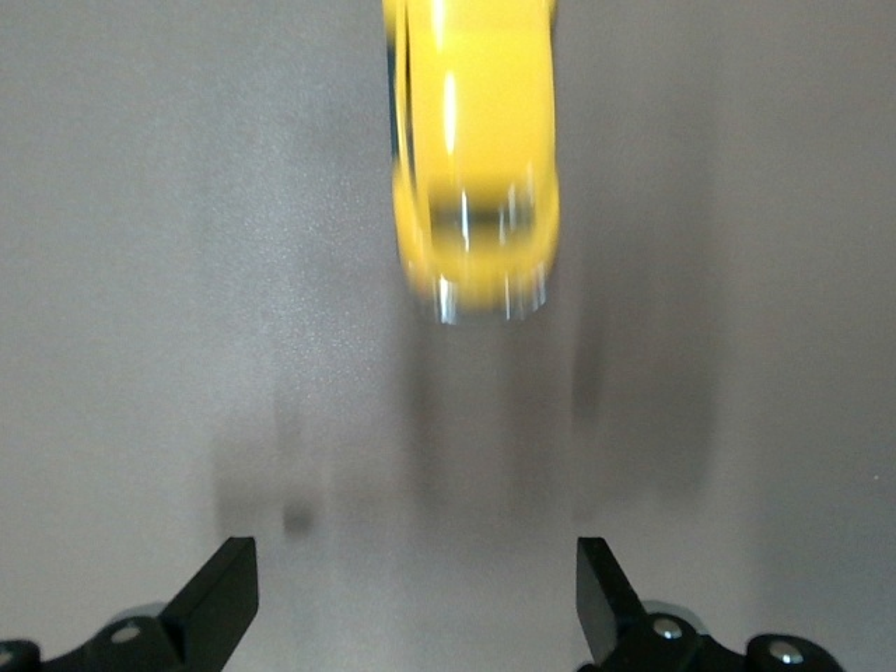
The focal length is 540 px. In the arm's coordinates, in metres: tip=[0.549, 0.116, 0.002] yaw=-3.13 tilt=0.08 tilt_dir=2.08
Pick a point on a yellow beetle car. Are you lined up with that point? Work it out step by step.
Yellow beetle car: pixel (471, 62)
Going straight down, the gripper lands at: (419, 528)
Gap right in the image: about 0.015 m
Gap up in the image: about 0.129 m
Image right, in the arm's axes = (cos(yaw), sin(yaw)) = (cos(-3.13), sin(-3.13)) = (-1.000, -0.012)
Image up, in the arm's axes = (-sin(yaw), cos(yaw)) = (0.012, -1.000)
Move = gap right * image right + gap up * image up = 0.015 * (-1.000, -0.012) + 0.129 * (0.012, -1.000) = (-0.013, -0.129) m
New position = tip + move = (0.549, 0.116) + (-0.013, -0.129) = (0.536, -0.013) m
Length of the move = sqrt((-0.013)^2 + (-0.129)^2) = 0.130 m
Lined up (within 0.02 m)? 0.130 >= 0.02, so no
